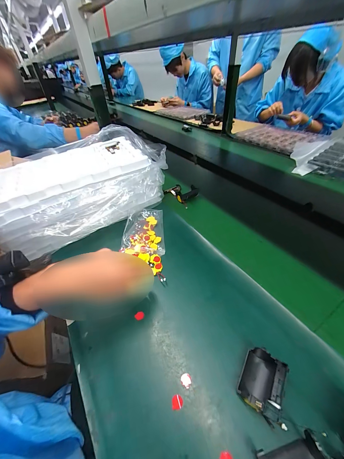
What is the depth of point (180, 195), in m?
0.649
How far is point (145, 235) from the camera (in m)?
0.531
